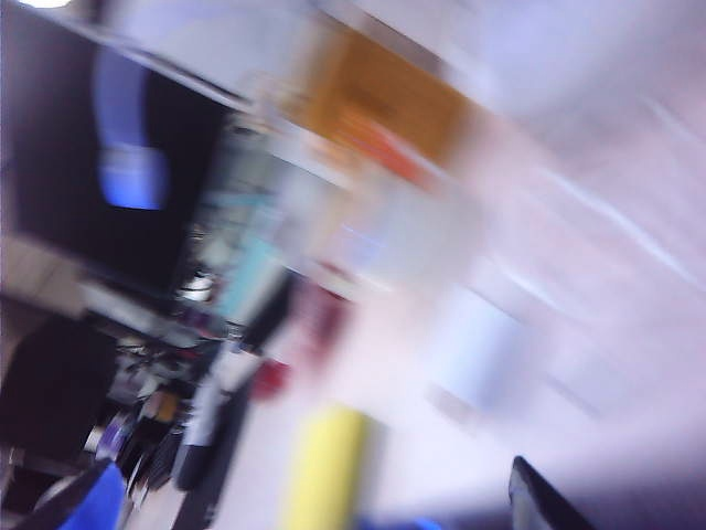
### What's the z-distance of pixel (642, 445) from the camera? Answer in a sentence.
The distance between the lens and pixel (642, 445) is 16.2 centimeters.

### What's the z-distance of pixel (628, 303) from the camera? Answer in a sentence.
The distance between the lens and pixel (628, 303) is 18.4 centimeters.

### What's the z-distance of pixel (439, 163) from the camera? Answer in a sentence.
The distance between the lens and pixel (439, 163) is 42.2 centimeters.

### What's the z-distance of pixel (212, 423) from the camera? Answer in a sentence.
The distance between the lens and pixel (212, 423) is 87.7 centimeters.

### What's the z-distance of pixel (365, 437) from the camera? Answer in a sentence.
The distance between the lens and pixel (365, 437) is 34.3 centimeters.

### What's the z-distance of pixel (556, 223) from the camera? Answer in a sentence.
The distance between the lens and pixel (556, 223) is 24.0 centimeters.

